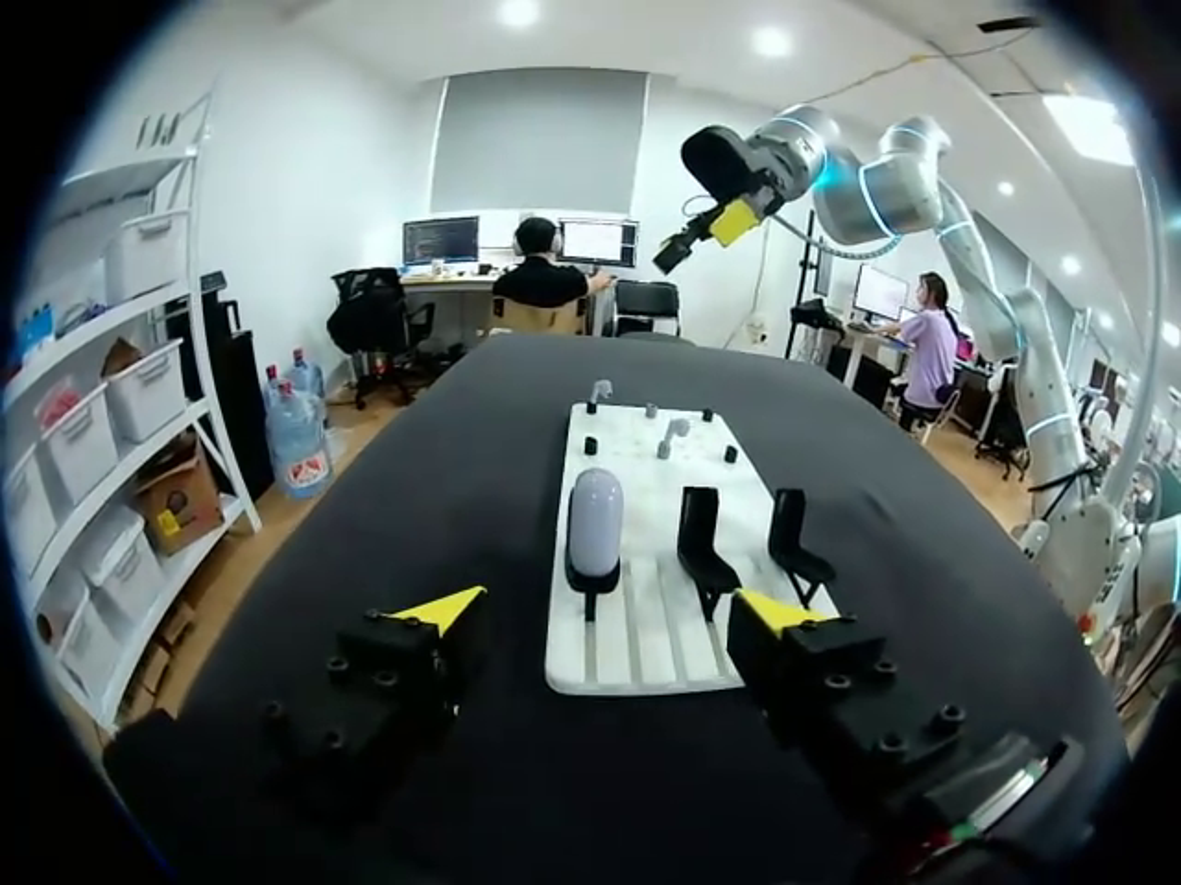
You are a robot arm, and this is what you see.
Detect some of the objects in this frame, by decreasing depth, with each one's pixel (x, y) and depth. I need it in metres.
computer monitor: [613, 244], 2.289 m
computer monitor: [454, 240], 2.156 m
computer monitor: [879, 294], 2.124 m
black office chair: [373, 323], 1.640 m
black office chair: [637, 306], 1.615 m
wooden chair: [506, 314], 1.559 m
blue water bottle: [294, 424], 1.121 m
black office chair: [807, 572], 0.181 m
white plastic board: [652, 635], 0.170 m

